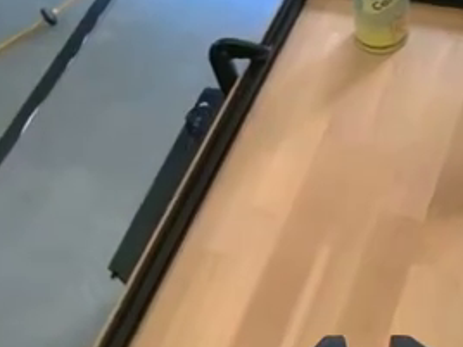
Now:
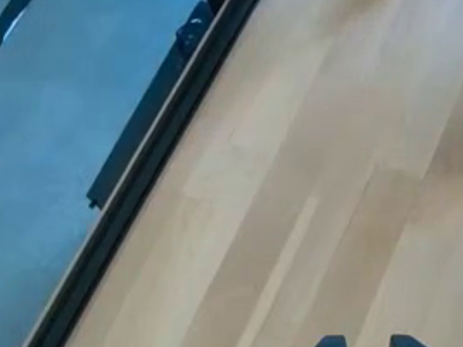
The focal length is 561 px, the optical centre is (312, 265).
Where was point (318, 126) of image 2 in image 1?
[326, 184]
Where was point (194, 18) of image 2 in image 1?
[201, 102]
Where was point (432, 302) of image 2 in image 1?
[442, 331]
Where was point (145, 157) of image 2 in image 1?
[173, 220]
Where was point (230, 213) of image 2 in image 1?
[252, 264]
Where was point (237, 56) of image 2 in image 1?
[249, 128]
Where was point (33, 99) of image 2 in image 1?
[49, 187]
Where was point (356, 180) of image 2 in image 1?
[364, 227]
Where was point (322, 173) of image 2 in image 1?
[332, 224]
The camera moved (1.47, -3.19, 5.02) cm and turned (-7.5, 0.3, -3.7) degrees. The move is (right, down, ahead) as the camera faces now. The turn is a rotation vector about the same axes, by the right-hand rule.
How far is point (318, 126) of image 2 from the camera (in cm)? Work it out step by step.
In image 1: (326, 184)
Lens distortion: small
Without the rotation = (326, 184) rotated by (7.5, -0.3, 3.7) degrees = (331, 108)
Parallax in y = 108 - 126 = -18 px
Pixels from centre = 108 - 265 = -157 px
Depth = (focal length * move down - pixels from centre * move ahead) / parallax = (561 * (-3.19) - (-157) * 5.02) / (-18) = (-1789.59 - (-788.14)) / (-18) = -1001.45 / (-18) = 55.6 cm
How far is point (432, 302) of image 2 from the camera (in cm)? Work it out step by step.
In image 1: (442, 331)
Lens distortion: small
Without the rotation = (442, 331) rotated by (7.5, -0.3, 3.7) degrees = (436, 265)
Parallax in y = 265 - 302 = -37 px
Pixels from centre = 265 - 265 = 0 px
Depth = (focal length * move down - pixels from centre * move ahead) / parallax = (561 * (-3.19) - 0 * 5.02) / (-37) = (-1789.59 - 0) / (-37) = -1789.59 / (-37) = 48.4 cm
